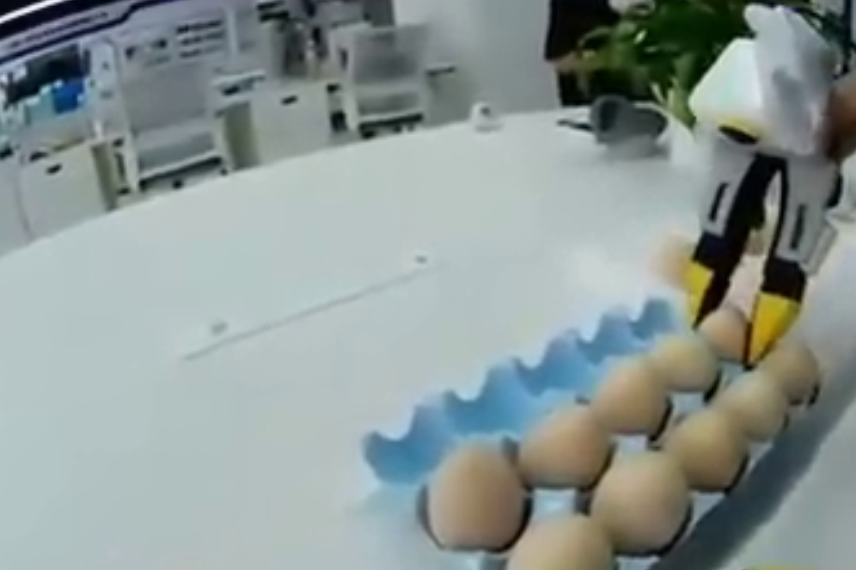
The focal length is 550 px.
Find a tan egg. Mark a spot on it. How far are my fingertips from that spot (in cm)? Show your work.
Where the fingertips would meet: pixel (455, 541), depth: about 12.4 cm
Tan egg: pixel (565, 452), depth: about 23.5 cm
Forward = object depth - fingertip depth = 23.5 - 12.4 = 11.1 cm
Right of the fingertips: about 4.7 cm
Down from the fingertips: about 0.3 cm
Straight-line distance = sqrt(forward^2 + right^2 + down^2) = sqrt(11.1^2 + 4.7^2 + 0.3^2) = 12.1 cm
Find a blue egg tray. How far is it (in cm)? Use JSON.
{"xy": [519, 388], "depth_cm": 30.5}
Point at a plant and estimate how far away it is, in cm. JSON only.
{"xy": [669, 39], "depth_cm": 64.0}
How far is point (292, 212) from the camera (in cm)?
68.0
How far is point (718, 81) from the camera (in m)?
0.244
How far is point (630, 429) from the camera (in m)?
0.255
